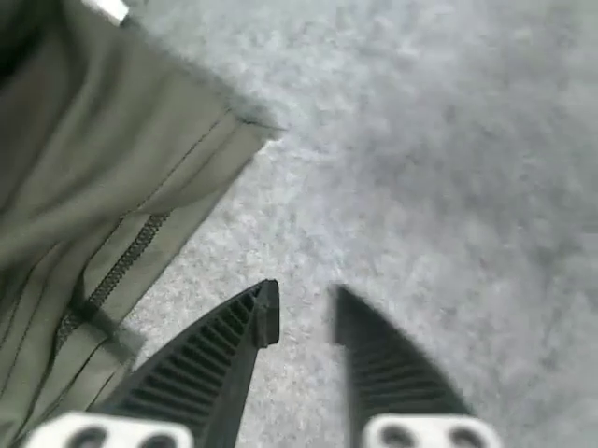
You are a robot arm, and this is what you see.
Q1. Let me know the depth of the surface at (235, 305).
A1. 11.8 centimeters or so.

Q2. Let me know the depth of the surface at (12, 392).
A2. 19.4 centimeters or so.

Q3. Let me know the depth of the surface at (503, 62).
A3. 17.1 centimeters or so.

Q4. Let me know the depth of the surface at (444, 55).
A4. 17.0 centimeters or so.

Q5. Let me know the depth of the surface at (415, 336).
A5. 19.3 centimeters or so.

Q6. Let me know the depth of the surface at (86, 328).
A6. 18.3 centimeters or so.

